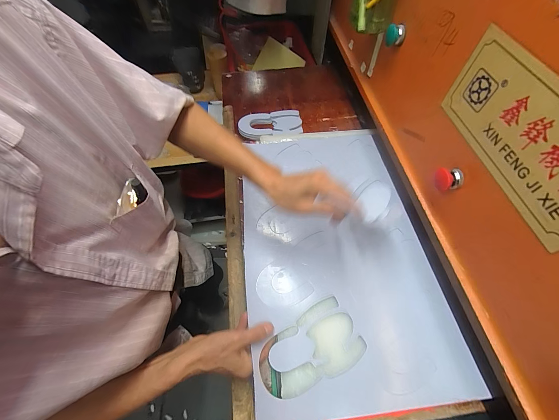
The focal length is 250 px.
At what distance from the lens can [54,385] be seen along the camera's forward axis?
0.24m

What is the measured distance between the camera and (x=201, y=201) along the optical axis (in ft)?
4.78

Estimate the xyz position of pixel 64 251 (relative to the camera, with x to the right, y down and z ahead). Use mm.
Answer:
(-186, 36, 220)

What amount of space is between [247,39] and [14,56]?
1197 mm

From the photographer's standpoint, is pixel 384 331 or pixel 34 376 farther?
pixel 384 331

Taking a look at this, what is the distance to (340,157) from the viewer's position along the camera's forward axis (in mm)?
668

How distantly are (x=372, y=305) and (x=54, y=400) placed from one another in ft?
1.45

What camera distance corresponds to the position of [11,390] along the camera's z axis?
21.2 cm

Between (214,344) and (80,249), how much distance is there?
21.8cm

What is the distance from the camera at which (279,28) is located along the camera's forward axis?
121.2 centimetres

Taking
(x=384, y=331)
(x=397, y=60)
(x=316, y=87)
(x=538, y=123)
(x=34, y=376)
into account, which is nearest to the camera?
(x=34, y=376)

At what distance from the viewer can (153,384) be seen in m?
0.33

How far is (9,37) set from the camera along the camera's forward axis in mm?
186

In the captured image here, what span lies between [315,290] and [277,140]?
15.87 inches

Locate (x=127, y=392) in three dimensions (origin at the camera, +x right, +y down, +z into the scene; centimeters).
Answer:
(-19.6, 23.4, 32.6)

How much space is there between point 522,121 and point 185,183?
1.46 metres

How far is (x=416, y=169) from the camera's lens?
512mm

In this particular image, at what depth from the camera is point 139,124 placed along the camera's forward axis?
330 mm

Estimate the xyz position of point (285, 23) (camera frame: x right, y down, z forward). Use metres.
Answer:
(0.029, -0.891, 1.214)

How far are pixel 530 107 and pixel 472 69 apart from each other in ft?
0.37

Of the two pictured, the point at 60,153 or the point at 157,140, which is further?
the point at 157,140

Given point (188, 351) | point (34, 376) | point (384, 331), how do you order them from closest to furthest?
point (34, 376) → point (188, 351) → point (384, 331)

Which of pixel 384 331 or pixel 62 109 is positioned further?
pixel 384 331
